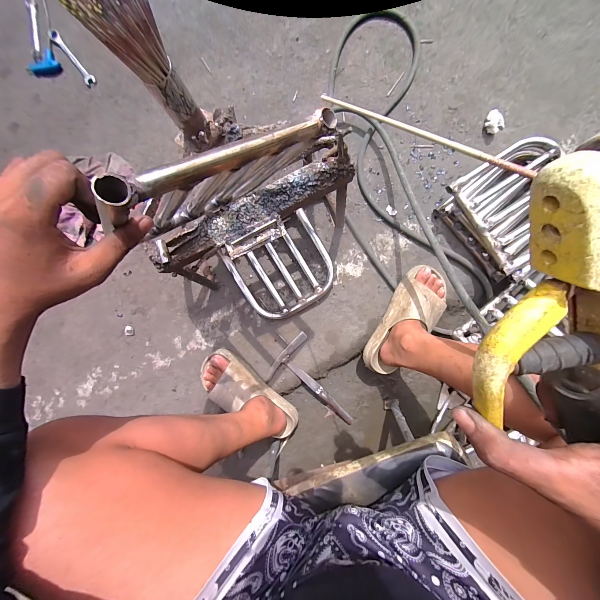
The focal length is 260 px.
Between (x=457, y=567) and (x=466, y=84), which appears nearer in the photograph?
(x=457, y=567)

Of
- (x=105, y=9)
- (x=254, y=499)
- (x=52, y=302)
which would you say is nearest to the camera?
(x=52, y=302)

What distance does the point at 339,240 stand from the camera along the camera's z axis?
697 millimetres

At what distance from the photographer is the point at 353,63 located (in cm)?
69.3

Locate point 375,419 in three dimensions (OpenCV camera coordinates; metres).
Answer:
(0.220, 0.346, 0.766)

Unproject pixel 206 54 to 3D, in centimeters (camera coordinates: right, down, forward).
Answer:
(-25.0, -65.6, 70.4)

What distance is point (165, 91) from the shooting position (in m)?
0.370

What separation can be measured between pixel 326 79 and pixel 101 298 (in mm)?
848

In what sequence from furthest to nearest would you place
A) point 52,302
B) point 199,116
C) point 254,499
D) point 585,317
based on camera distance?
point 199,116 > point 254,499 > point 52,302 > point 585,317

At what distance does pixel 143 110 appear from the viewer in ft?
2.335

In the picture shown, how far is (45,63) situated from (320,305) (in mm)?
997

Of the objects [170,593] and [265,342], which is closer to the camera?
[170,593]

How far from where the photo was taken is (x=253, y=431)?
55.7 cm

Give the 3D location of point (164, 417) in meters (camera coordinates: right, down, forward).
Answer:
(-0.208, 0.180, 0.405)

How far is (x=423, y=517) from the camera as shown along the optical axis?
351 millimetres

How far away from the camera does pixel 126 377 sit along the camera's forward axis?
0.731 m

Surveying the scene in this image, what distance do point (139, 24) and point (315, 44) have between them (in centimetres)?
58.6

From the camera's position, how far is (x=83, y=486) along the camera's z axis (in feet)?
0.861

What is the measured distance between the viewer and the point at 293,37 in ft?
2.283

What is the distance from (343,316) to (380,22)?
772 mm

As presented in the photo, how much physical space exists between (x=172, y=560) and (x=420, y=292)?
0.625 m

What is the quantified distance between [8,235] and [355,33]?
0.898 meters
